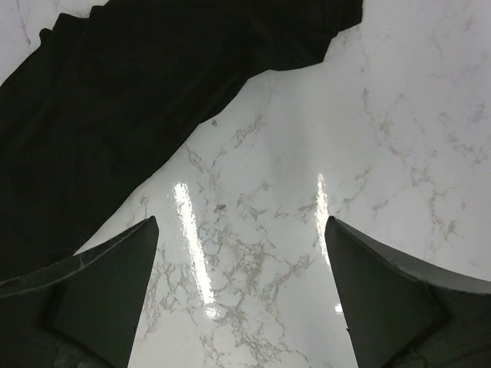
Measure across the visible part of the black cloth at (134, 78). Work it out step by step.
Real span: about 14.8 cm
Edges: (87, 18), (183, 142)
Span in pixels = sqrt((183 - 87)^2 + (142 - 18)^2) = 157 px
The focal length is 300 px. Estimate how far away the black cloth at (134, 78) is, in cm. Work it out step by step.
Depth = focal length * real span / span in pixels = 300 * 14.8 / 157 = 28.3 cm
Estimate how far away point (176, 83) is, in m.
0.27
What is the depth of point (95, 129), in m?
0.29
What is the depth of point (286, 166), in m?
0.28
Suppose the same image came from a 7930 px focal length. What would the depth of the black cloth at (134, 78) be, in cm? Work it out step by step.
Depth = focal length * real span / span in pixels = 7930 * 14.8 / 157 = 747.5 cm
